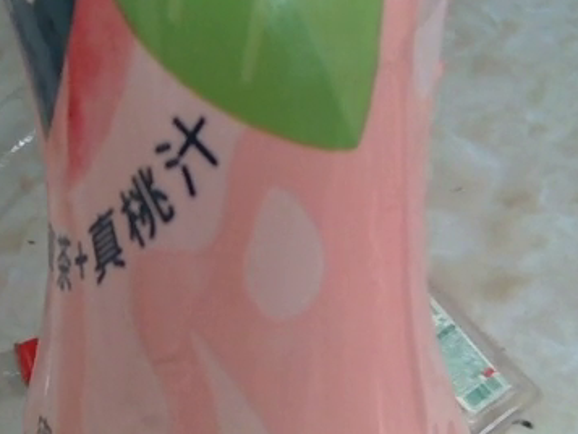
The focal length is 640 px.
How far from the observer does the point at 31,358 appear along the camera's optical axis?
0.36 m

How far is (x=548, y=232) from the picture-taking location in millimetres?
430

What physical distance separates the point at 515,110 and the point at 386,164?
0.46 metres

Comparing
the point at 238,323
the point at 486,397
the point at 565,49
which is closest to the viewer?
the point at 238,323

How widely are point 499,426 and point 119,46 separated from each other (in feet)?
1.06

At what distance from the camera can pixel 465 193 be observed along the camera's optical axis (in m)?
0.45

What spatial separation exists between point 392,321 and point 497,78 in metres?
0.49

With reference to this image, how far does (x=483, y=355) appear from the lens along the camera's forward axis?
322mm

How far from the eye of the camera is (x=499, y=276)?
0.41 metres

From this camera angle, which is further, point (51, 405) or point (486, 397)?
point (486, 397)

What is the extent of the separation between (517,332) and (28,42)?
0.37m

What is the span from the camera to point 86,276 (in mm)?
62

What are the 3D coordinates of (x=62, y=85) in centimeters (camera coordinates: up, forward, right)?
(1.3, 6.3, -2.2)

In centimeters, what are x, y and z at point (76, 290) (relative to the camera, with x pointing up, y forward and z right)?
(-0.7, 6.3, -2.2)

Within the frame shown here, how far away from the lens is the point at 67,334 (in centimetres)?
6.4

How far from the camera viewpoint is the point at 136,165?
0.195 feet

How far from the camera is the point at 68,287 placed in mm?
64

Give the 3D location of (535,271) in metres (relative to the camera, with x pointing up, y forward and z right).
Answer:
(-0.035, 0.413, 0.156)

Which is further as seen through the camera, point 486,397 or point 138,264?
point 486,397

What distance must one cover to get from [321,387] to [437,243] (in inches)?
15.06

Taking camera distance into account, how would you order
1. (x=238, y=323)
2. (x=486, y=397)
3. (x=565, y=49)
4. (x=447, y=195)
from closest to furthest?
(x=238, y=323) → (x=486, y=397) → (x=447, y=195) → (x=565, y=49)

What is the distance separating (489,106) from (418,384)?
18.20 inches

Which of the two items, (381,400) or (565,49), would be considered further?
(565,49)
